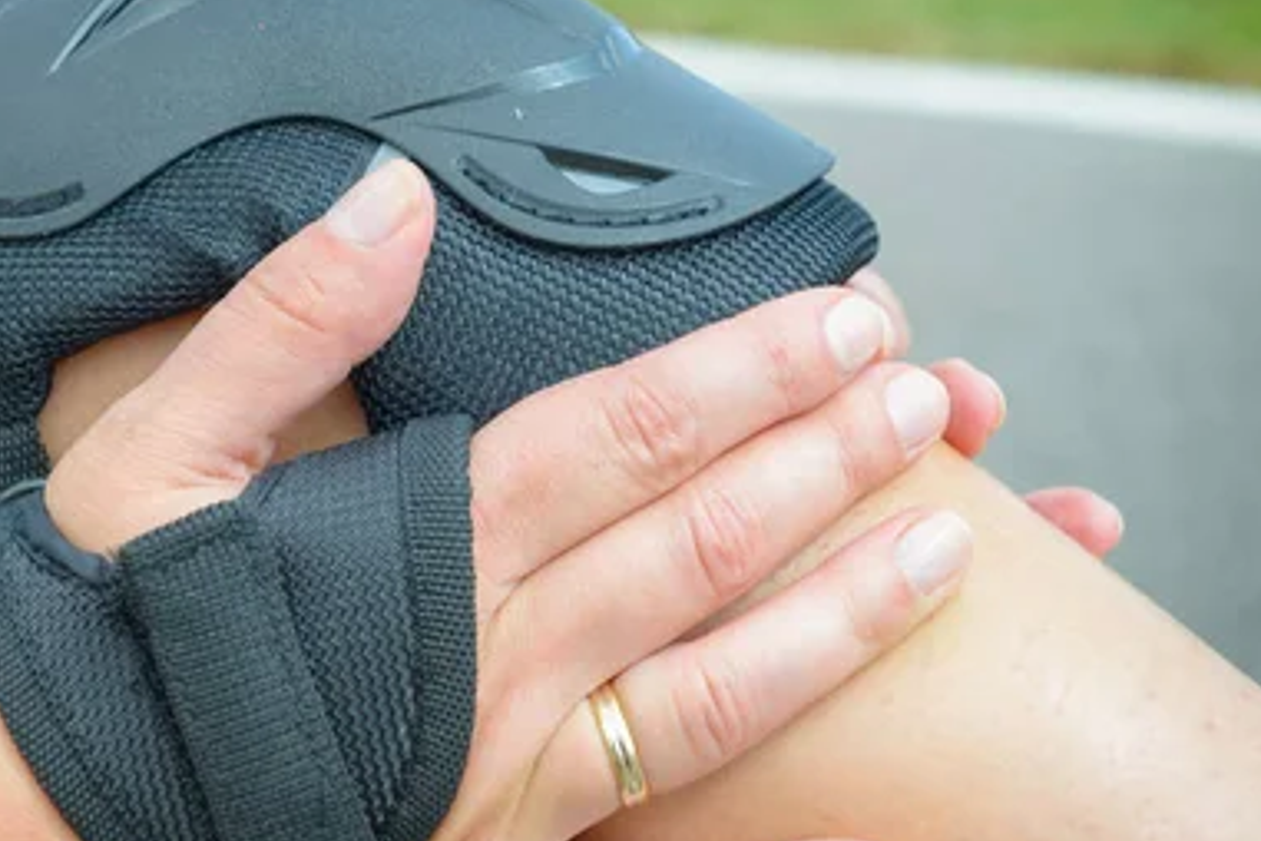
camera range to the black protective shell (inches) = 21
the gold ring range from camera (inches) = 19
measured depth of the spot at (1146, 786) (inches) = 20
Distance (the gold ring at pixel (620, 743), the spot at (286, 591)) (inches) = 2
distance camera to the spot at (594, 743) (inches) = 19
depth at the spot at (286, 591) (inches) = 19
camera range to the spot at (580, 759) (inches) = 19
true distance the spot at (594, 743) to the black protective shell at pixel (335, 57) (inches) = 5
